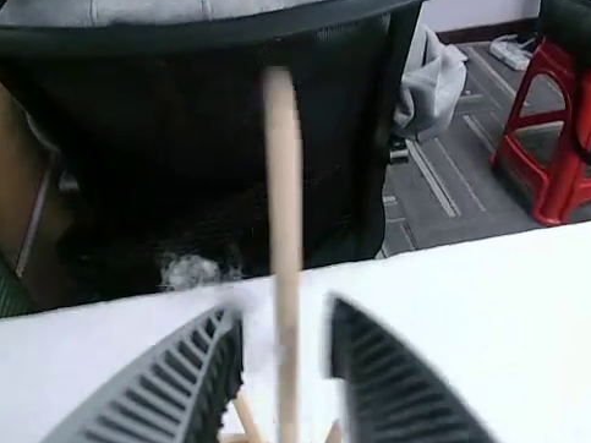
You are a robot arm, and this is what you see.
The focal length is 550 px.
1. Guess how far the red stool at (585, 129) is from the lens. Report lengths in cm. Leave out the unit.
132.0
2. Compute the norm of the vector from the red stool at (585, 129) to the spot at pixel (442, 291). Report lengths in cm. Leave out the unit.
107.2
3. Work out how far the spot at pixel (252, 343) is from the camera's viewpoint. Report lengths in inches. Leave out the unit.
17.5
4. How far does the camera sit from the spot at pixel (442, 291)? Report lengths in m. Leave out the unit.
0.448
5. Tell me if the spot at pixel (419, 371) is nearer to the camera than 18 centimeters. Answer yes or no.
Yes.
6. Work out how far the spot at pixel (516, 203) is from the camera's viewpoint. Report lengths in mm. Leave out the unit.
1548
